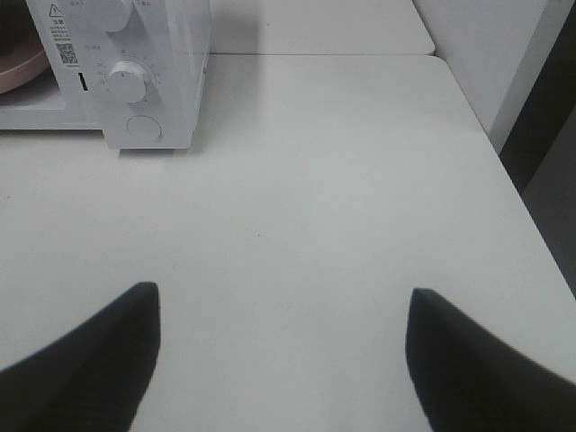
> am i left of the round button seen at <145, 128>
no
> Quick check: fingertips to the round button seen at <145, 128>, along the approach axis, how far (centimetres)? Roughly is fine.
About 38 cm along the axis.
